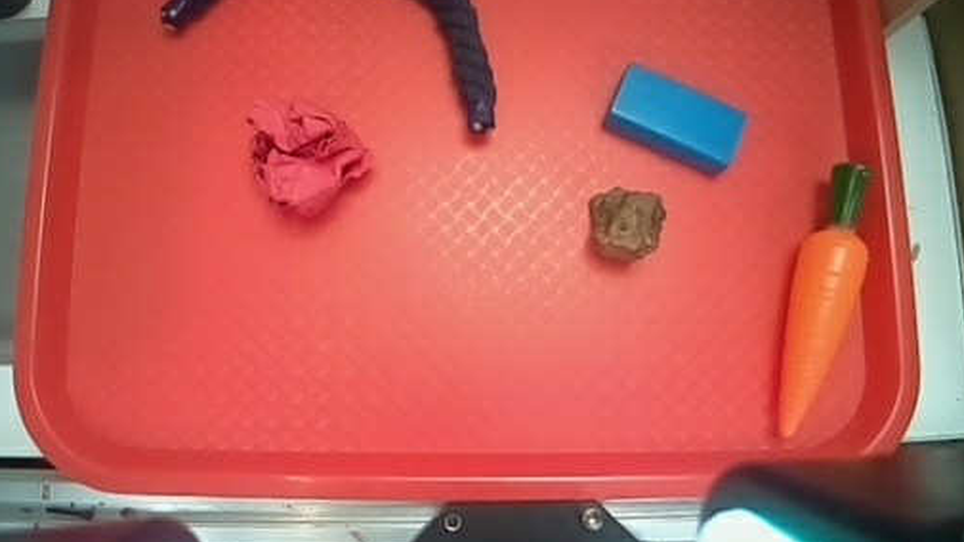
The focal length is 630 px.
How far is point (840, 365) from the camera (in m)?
0.291
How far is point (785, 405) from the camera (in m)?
0.284
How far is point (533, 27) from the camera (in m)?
0.308
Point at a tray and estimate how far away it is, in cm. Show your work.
Location: (459, 409)
Edges: (31, 186), (900, 186)
Span in pixels = 900 - 31 = 869 px
Real span ~ 40.4 cm
Distance = focal length * real span / span in pixels = 630 * 40.4 / 869 = 29.3 cm
